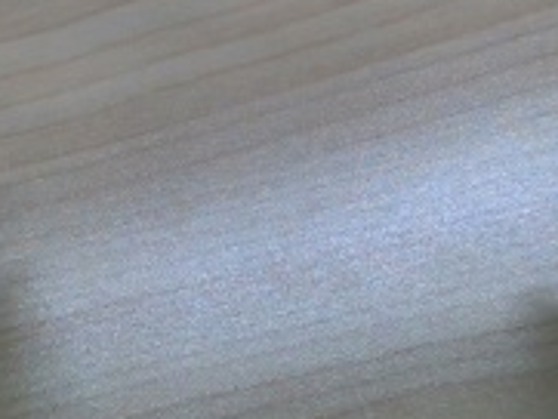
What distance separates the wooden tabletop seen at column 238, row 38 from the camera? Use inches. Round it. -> The distance from the camera to the wooden tabletop seen at column 238, row 38 is 5 in.
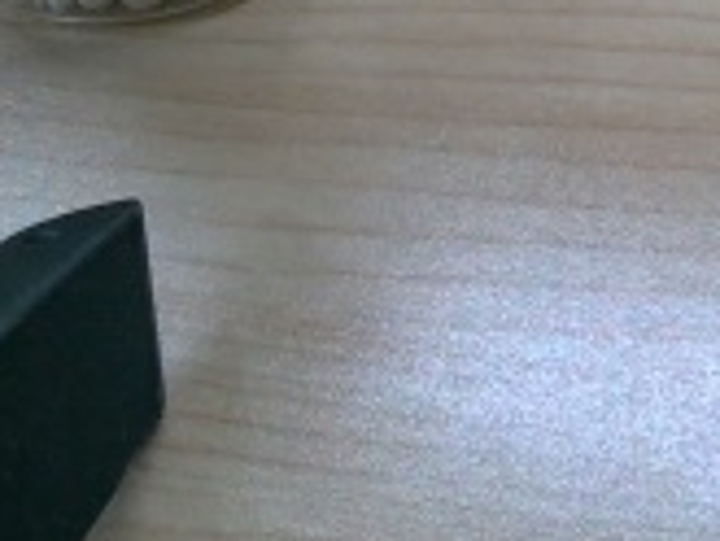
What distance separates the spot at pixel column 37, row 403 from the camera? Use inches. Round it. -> The distance from the camera to the spot at pixel column 37, row 403 is 3 in.
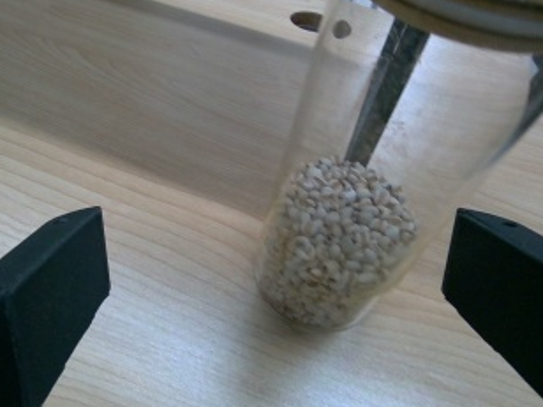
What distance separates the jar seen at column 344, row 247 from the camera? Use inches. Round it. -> The distance from the camera to the jar seen at column 344, row 247 is 6 in.
